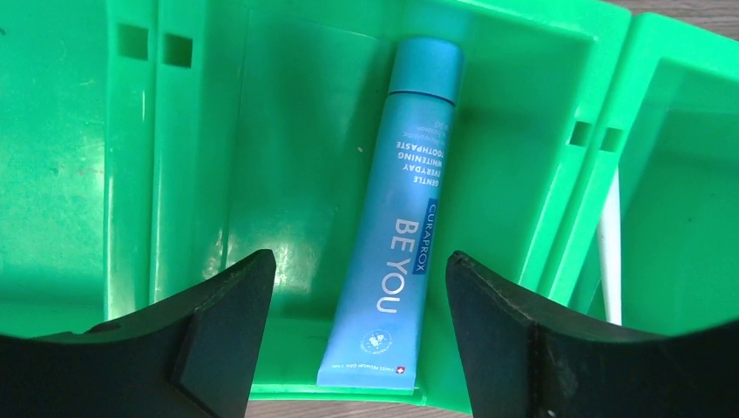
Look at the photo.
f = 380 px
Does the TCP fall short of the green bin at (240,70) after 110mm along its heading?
No.
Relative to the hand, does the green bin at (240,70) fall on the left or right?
left
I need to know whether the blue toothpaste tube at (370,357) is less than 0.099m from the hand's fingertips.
Yes.
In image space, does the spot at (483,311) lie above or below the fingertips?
Below.
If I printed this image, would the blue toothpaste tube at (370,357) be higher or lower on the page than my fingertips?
Lower.
